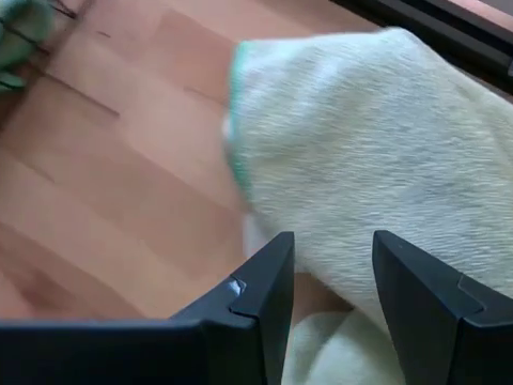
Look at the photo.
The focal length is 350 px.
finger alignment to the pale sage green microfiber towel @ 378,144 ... Right: 1.7 cm, up: 2.4 cm
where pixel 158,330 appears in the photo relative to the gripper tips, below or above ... Below
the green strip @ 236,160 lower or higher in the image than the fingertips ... Higher
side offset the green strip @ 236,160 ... Left: 4.5 cm
